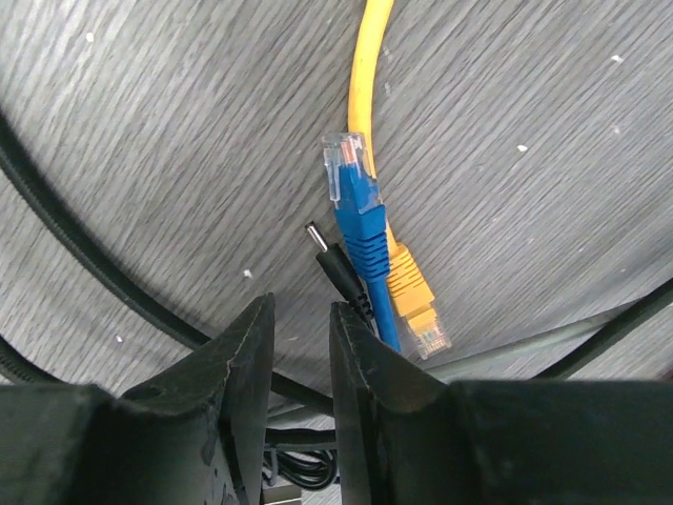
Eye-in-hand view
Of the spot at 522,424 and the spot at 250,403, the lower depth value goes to the spot at 522,424.
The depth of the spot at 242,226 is 0.138 metres.
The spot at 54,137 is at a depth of 0.112 metres.
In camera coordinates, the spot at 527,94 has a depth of 0.137 metres.
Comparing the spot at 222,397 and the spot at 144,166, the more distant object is the spot at 144,166.
